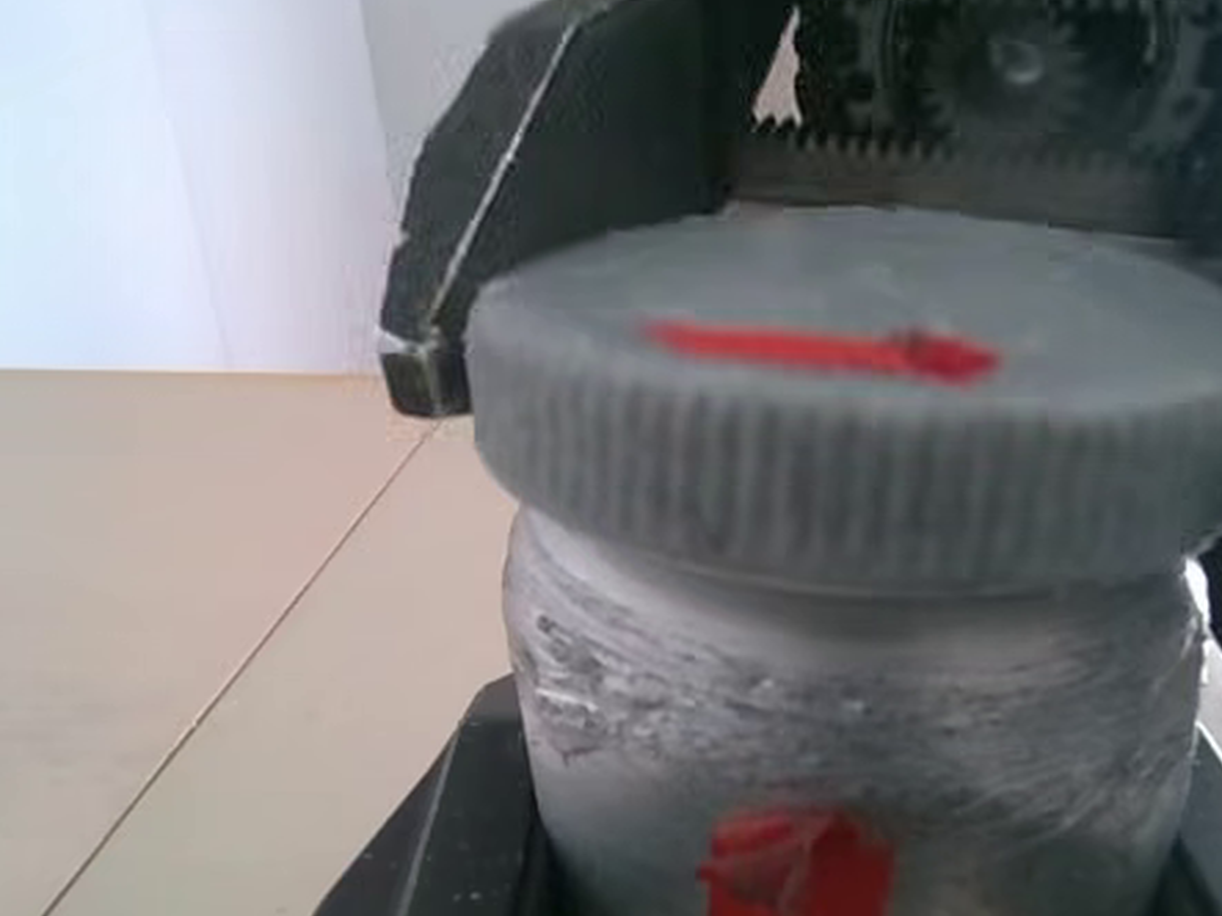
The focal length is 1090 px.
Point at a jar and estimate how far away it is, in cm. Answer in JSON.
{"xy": [850, 864], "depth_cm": 5.7}
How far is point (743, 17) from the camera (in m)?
0.10
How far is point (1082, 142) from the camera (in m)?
0.09
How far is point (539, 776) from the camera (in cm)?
6.7
